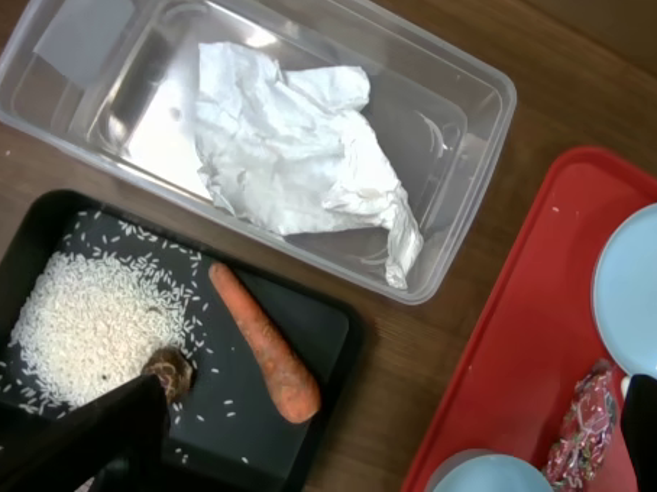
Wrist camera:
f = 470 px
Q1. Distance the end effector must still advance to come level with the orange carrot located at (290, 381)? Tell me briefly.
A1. About 0.212 m, forward only.

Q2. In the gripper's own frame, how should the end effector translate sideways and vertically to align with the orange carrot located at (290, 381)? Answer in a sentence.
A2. Aligning the claw with the orange carrot located at (290, 381) in gripper coordinates takes 0.086 m to the left and 0.198 m down.

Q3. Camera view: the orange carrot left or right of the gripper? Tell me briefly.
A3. Should be left.

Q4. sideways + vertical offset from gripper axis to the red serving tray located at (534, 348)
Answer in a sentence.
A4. The gripper should go 0.128 m to the right and 0.219 m down.

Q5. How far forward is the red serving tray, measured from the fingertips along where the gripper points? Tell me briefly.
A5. 0.278 m ahead.

